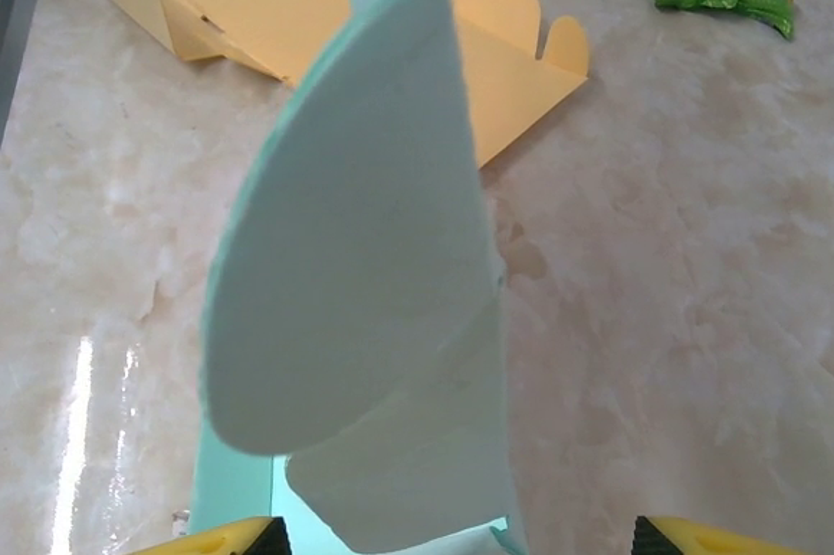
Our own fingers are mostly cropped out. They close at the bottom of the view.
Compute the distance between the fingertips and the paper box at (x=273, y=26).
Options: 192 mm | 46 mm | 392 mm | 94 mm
392 mm
